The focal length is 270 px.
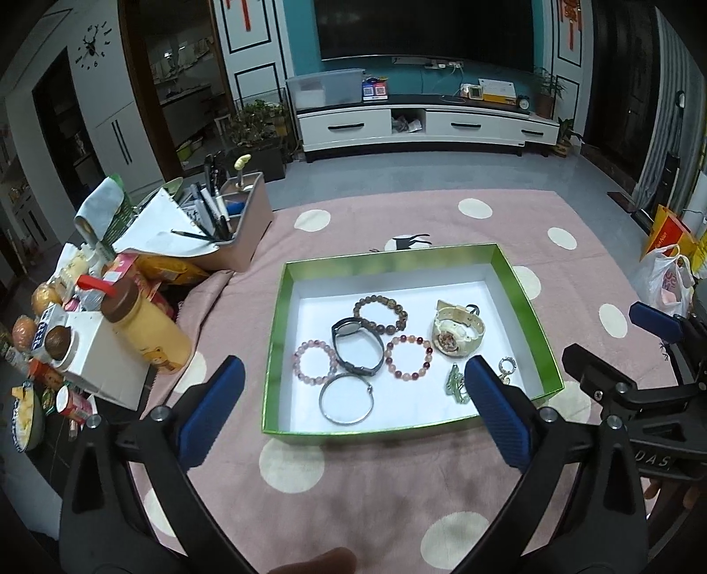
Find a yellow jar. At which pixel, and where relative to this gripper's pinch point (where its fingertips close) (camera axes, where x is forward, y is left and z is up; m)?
[146, 331], offset (0.128, 0.255, -0.030)

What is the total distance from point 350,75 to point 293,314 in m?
1.637

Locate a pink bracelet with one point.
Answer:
[315,361]

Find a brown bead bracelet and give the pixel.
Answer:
(382, 315)

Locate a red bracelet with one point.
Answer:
[408,358]

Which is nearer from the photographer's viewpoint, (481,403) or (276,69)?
(481,403)

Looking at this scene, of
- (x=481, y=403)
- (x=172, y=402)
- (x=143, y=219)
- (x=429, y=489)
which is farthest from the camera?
(x=143, y=219)

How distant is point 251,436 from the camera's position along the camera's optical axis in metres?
0.253

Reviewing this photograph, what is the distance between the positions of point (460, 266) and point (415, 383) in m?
0.165

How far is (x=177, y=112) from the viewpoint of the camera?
2144 millimetres

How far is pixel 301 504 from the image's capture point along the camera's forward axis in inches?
7.84

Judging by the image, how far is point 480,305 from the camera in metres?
0.342

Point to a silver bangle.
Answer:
(347, 398)

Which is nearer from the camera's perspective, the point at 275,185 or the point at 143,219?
the point at 143,219

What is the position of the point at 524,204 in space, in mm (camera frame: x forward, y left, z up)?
(501, -380, 168)

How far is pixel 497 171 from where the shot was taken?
61.11 inches

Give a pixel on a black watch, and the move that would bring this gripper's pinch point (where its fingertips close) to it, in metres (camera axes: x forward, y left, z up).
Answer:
(357, 348), offset (0.190, -0.005, -0.048)

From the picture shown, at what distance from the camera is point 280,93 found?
1.604 meters

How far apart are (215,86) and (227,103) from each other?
1.933 m

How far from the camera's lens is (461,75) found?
4.977 feet

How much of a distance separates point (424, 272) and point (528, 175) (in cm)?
178.0

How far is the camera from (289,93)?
56.98 inches

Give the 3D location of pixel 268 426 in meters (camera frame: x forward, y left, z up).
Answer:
(0.204, 0.074, -0.128)
